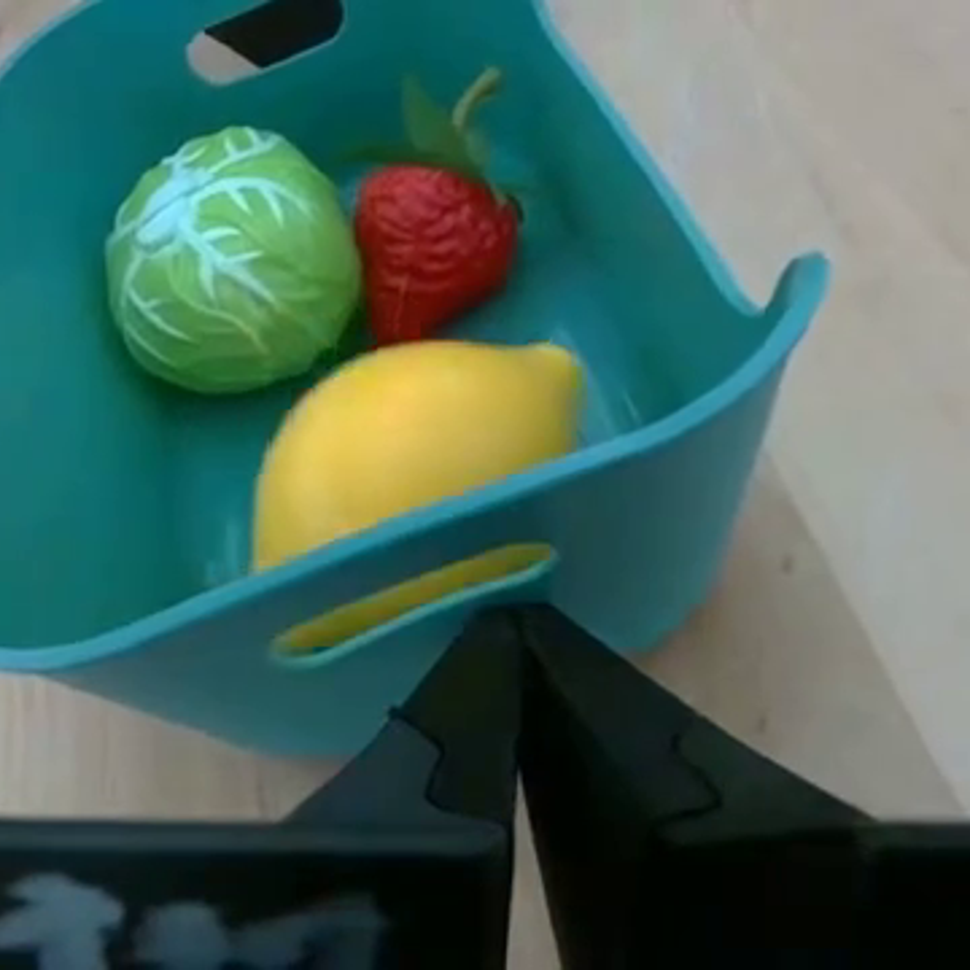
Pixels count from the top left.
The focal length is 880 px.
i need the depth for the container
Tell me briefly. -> That's 13.4 cm.
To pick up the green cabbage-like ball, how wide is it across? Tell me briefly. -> Looks like 4.5 cm.
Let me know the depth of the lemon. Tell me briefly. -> Looks like 12.0 cm.
